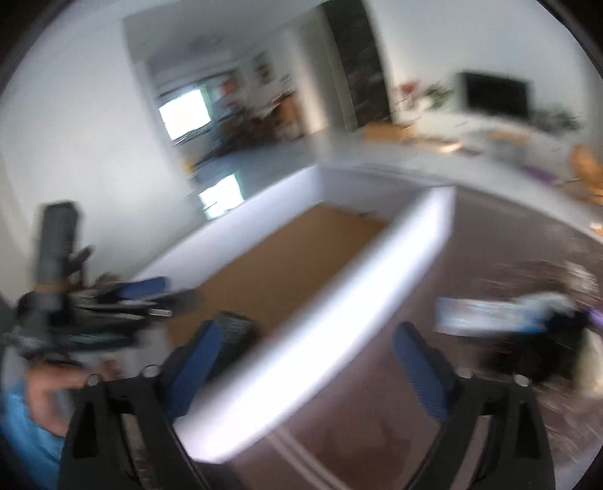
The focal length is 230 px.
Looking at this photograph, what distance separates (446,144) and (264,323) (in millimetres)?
2705

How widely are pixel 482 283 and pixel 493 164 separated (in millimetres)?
2332

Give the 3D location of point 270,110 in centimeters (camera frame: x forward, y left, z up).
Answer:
(347.8, 62.7, 262.9)

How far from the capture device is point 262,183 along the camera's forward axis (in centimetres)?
232.7

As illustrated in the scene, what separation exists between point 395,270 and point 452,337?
10.9 cm

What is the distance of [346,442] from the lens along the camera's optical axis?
0.17m

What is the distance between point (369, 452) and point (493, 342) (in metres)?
0.18

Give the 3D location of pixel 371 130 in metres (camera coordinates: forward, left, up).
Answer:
(2.521, -0.831, 1.616)

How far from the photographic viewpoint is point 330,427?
0.609 ft

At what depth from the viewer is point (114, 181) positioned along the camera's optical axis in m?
1.17

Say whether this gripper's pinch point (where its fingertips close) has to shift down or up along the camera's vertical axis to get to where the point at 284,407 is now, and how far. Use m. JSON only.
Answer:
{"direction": "down", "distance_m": 0.113}

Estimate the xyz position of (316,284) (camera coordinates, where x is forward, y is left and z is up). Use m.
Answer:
(0.335, -0.015, -0.037)

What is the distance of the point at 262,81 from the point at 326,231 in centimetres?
471.3

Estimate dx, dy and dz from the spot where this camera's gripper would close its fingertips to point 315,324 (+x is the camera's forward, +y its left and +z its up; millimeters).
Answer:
(51, -7, -16)

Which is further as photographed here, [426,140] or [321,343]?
[426,140]

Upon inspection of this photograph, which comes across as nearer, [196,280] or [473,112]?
[196,280]

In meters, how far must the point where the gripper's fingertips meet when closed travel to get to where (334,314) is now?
0.07

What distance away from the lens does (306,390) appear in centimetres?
21.2

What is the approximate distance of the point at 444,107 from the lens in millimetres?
1967

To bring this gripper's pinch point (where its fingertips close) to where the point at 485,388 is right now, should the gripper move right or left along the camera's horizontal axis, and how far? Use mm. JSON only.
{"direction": "right", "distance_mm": 64}

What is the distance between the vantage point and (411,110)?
7.376 feet

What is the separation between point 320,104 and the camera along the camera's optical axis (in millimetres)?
3506

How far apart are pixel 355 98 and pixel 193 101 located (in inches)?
118.18

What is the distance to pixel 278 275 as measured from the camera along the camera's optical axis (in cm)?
36.7

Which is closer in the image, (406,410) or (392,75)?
(406,410)

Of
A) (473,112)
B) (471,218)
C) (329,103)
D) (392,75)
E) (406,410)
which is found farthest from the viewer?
(329,103)

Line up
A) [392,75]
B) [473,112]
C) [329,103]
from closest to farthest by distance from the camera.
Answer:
[473,112] < [392,75] < [329,103]
